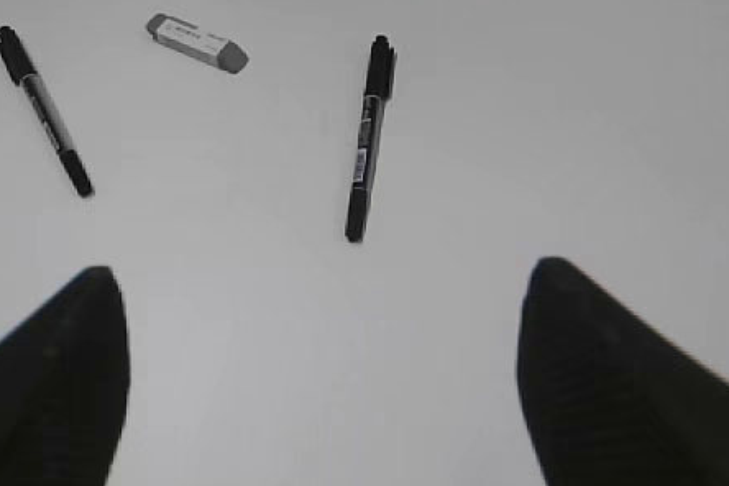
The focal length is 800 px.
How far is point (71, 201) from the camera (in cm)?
41.9
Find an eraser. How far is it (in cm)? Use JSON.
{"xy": [173, 32], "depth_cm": 47.8}
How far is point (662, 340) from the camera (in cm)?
9.5
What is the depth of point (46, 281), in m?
0.391
